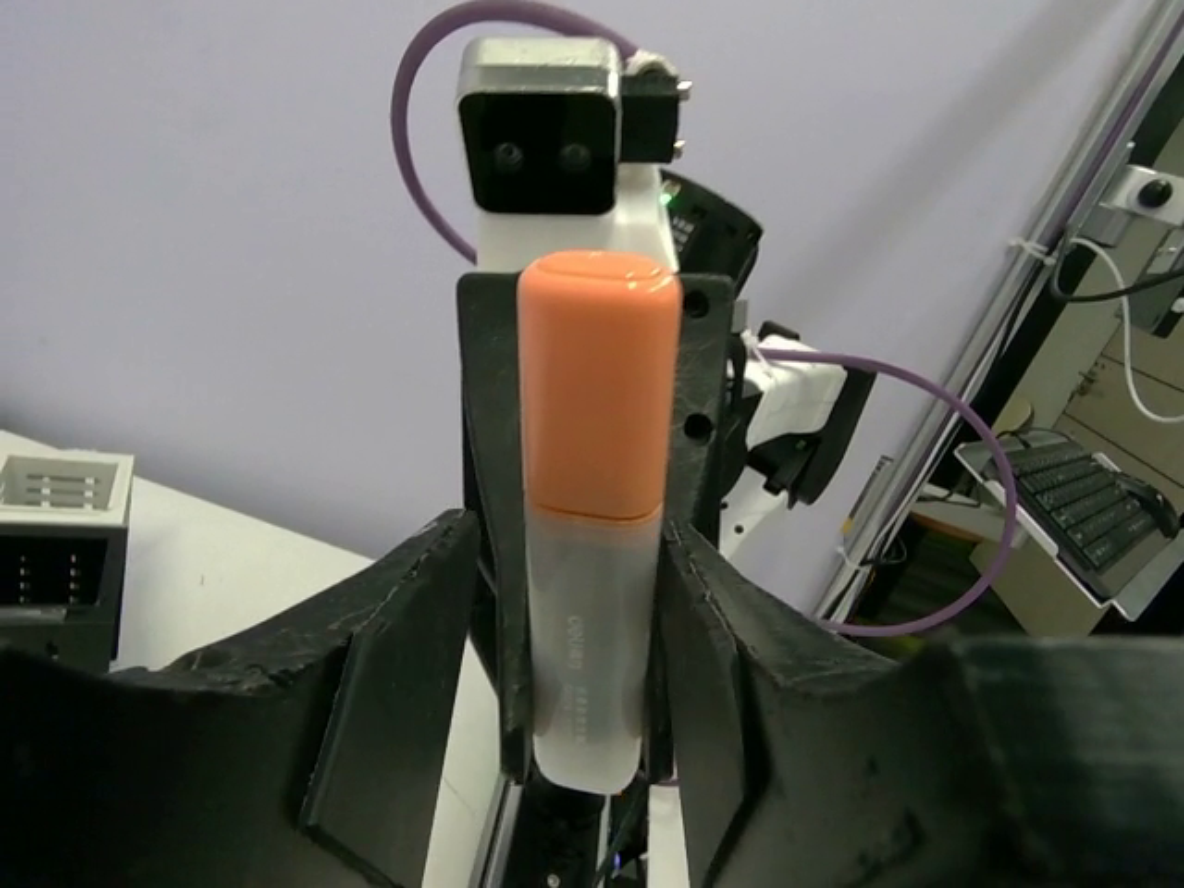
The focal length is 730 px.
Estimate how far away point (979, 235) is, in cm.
67.1
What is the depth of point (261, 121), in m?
0.700
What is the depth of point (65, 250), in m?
0.768
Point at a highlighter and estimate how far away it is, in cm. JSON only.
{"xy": [598, 313], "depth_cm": 10.9}
